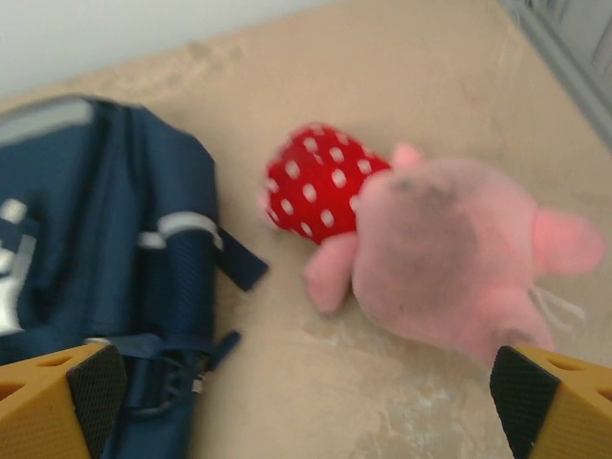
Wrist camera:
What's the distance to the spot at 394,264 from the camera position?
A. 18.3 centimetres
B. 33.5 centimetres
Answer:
A. 18.3 centimetres
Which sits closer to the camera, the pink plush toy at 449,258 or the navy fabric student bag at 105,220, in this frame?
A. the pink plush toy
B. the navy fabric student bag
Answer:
A. the pink plush toy
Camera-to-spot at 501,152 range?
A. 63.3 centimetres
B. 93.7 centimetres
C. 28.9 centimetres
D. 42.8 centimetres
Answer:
C. 28.9 centimetres
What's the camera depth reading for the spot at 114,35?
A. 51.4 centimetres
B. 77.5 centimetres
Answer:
A. 51.4 centimetres
